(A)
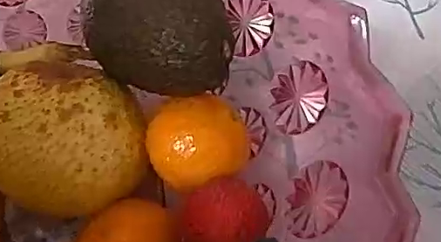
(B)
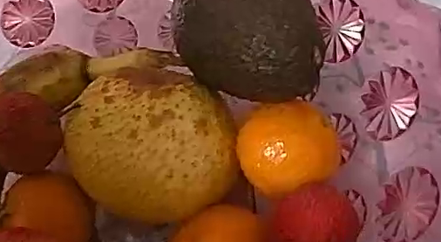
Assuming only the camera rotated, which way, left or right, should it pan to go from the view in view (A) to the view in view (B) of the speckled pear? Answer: Left.
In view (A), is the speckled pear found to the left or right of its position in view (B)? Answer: Left.
